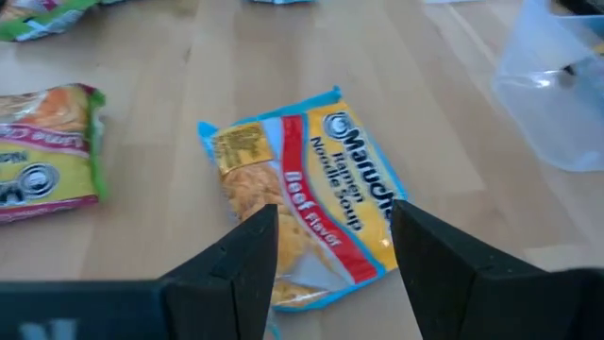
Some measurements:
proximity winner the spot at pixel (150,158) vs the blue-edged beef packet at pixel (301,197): The blue-edged beef packet at pixel (301,197)
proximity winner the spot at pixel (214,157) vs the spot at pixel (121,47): The spot at pixel (214,157)
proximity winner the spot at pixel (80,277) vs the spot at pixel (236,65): The spot at pixel (80,277)
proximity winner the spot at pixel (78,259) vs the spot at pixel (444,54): The spot at pixel (78,259)
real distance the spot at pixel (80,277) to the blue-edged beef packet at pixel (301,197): 14.0 cm
